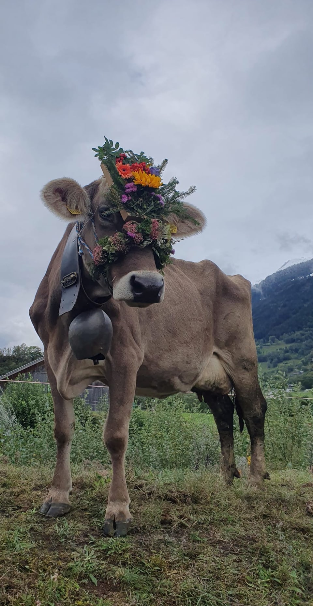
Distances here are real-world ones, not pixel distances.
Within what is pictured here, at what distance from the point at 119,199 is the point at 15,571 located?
2.43 meters

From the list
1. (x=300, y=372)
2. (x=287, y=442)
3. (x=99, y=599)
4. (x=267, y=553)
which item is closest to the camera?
(x=99, y=599)

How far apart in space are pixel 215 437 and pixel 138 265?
5289mm

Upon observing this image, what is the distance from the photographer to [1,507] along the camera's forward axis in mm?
3543

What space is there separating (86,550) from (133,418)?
5.68m

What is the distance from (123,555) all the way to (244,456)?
4701 millimetres

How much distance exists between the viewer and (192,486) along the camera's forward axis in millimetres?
4129

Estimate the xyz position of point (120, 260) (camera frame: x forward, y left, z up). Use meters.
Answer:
(3.15, 0.25, 0.30)

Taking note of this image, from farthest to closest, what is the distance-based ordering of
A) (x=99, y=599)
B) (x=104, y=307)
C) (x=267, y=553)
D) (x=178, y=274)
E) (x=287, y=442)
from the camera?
(x=287, y=442), (x=178, y=274), (x=104, y=307), (x=267, y=553), (x=99, y=599)

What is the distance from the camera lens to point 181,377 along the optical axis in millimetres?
4672

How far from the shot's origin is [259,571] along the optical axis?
2.84 m

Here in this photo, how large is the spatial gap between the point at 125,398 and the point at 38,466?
268cm

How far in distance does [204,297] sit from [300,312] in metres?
45.1

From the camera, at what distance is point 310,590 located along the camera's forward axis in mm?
2746

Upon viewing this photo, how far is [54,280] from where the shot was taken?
12.2ft

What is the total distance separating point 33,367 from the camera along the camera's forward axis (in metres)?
23.3

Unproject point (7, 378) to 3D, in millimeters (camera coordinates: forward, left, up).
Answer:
(20547, 6786, -3426)

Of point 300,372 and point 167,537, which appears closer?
point 167,537

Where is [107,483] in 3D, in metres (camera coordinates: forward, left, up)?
(4.13, 0.45, -1.65)

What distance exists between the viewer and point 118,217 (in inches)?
130

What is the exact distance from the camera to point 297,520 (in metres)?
3.69

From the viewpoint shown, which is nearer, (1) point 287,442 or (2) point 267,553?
(2) point 267,553
